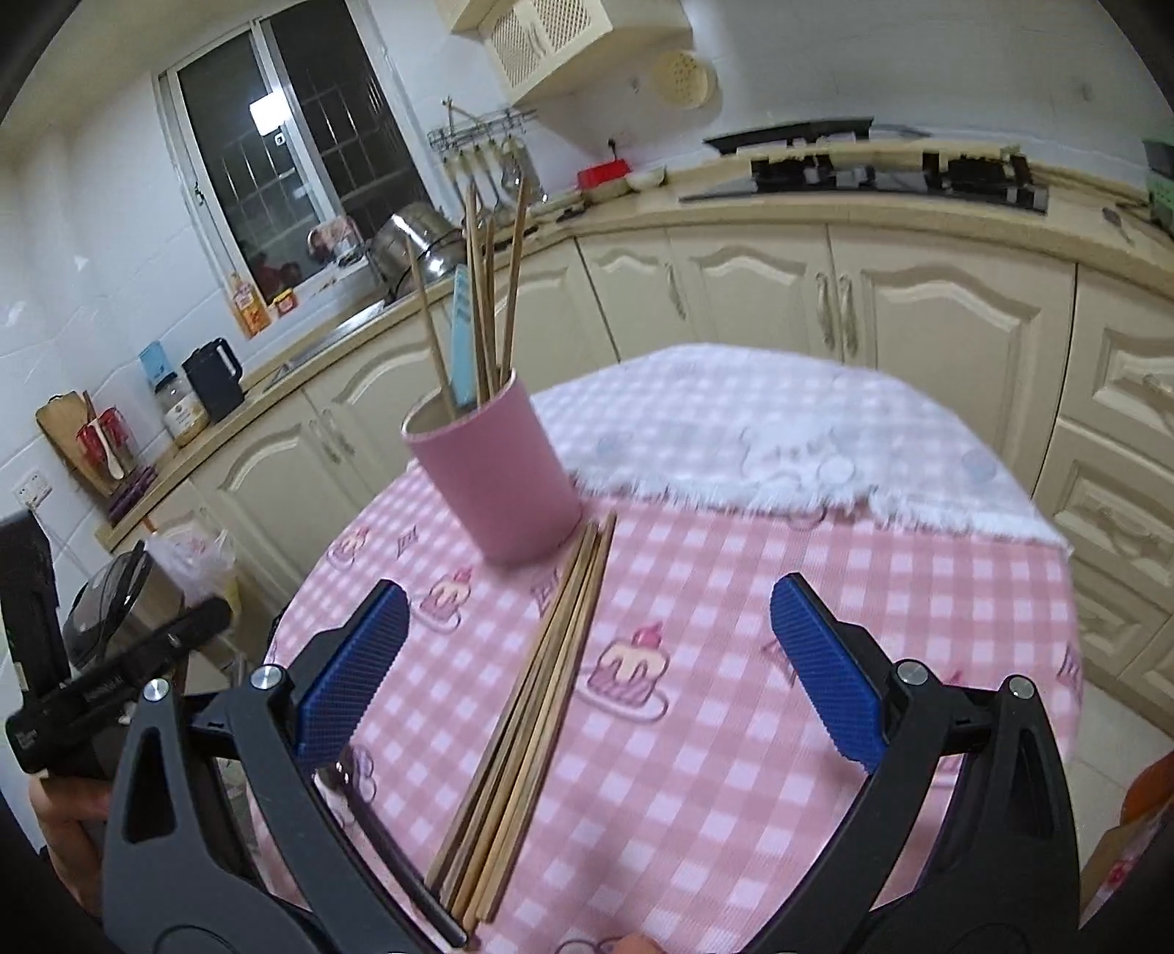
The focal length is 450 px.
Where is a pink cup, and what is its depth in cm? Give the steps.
Position in the image: (499, 478)
Opposite edges: (444, 500), (552, 445)
Size in the image = √((552 - 444)² + (500 - 445)²) = 121 px
Actual size ≈ 7.7 cm
Distance = focal length · actual size / size in the image = 450 · 7.7 / 121 = 28.6 cm
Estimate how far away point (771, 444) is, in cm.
30.0
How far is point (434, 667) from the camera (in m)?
0.247
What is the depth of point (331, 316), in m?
1.462
